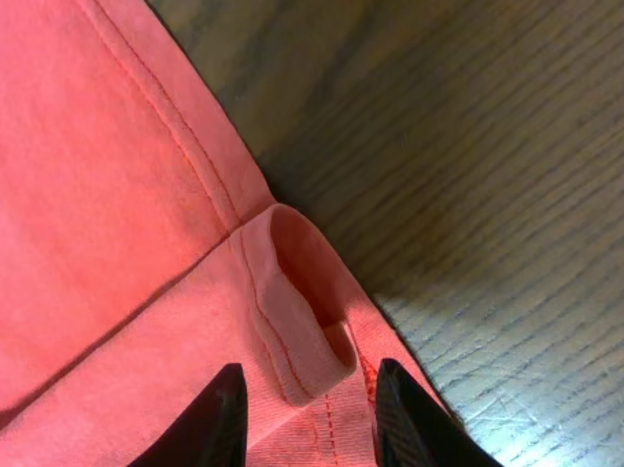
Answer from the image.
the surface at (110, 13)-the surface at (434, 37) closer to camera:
the surface at (434, 37)
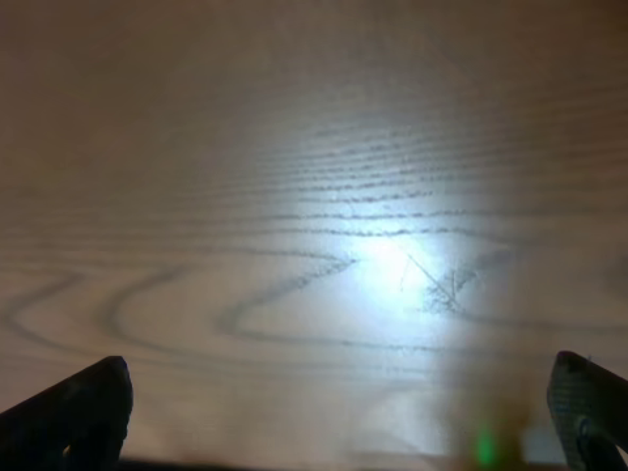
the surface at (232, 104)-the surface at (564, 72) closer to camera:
the surface at (564, 72)
